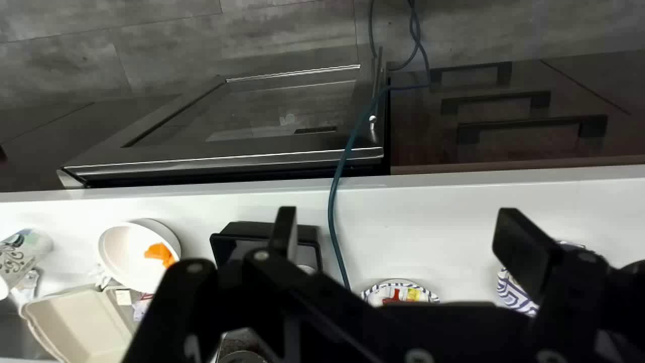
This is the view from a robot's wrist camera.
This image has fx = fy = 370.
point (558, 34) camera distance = 45.4 in
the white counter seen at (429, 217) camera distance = 21.6 in
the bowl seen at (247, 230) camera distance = 22.4 in
